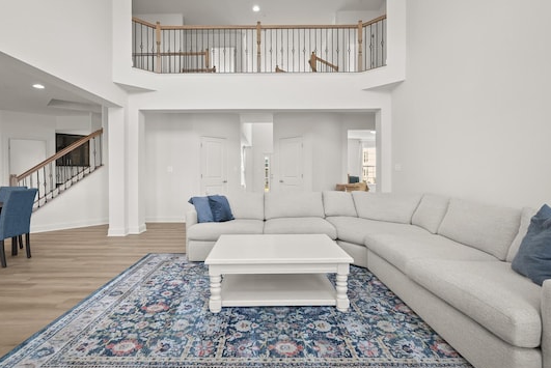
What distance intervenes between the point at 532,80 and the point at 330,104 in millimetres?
2950

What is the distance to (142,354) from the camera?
1736mm

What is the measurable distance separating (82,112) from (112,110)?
2770 millimetres

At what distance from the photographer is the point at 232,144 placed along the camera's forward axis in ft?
22.6

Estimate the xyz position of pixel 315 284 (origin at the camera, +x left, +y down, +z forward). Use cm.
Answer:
(-36, 91, 252)

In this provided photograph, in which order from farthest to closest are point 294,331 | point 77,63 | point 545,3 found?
point 77,63
point 545,3
point 294,331

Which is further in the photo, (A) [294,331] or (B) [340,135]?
(B) [340,135]

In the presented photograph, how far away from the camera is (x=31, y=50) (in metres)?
2.88

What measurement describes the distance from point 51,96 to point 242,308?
6074mm

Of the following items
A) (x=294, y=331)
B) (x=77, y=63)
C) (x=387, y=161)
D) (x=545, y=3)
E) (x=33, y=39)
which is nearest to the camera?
(x=294, y=331)

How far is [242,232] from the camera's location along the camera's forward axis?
3.41 meters

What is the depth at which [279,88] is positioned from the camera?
5106mm

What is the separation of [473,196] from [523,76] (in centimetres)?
138

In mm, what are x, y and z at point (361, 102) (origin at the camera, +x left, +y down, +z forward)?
(-1628, -1576, 5140)

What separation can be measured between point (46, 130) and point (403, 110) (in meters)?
8.56

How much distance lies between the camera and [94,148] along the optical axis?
625 centimetres

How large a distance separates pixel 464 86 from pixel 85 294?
4.81 meters

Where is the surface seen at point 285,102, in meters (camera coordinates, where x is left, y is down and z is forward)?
(-0.19, -1.59, 5.12)

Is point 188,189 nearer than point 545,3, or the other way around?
point 545,3

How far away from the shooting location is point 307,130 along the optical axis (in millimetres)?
6959

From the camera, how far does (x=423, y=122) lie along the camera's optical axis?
14.0 feet

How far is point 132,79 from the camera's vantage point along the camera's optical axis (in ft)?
15.5

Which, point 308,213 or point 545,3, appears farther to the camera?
point 308,213
